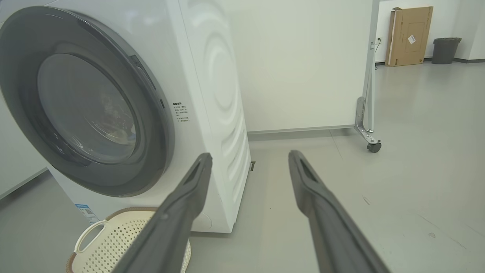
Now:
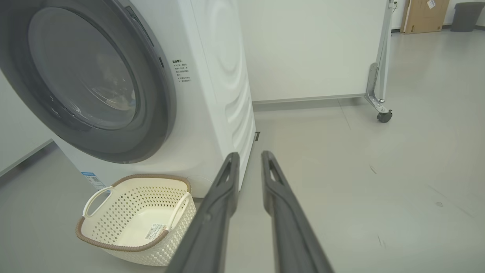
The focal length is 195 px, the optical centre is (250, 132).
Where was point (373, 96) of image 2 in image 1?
[362, 127]
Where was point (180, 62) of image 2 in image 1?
[180, 104]
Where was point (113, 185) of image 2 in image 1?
[106, 219]
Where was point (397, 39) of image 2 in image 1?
[382, 71]
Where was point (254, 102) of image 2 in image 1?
[248, 132]
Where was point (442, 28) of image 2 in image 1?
[423, 60]
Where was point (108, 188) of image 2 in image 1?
[101, 222]
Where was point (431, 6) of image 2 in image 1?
[411, 41]
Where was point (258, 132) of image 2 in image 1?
[253, 161]
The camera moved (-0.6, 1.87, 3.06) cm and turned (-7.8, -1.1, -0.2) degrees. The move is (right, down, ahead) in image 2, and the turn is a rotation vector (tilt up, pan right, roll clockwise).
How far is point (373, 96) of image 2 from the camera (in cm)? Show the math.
Same point in image 1: (362, 127)
Lens distortion: small
Corrected for the turn = (362, 127) rotated by (7.8, 1.1, 0.2) degrees = (369, 100)
Parallax in x = 369 − 373 = -4 px, too small to triangulate
Depth ≈ 98.8 cm
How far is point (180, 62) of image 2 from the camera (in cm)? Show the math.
Same point in image 1: (180, 104)
Lens distortion: small
Corrected for the turn = (180, 104) rotated by (7.8, 1.1, 0.2) degrees = (182, 76)
Parallax in y = 76 − 62 = 14 px
Pixels from centre = 76 − 132 = -56 px
Depth = (focal length × move down − pixels from centre × move ahead) / parallax = (195 × 1.87 − (-56) × 3.06) / 14 = (364.65 − (-171.36)) / 14 = 536.01 / 14 = 38.3 cm
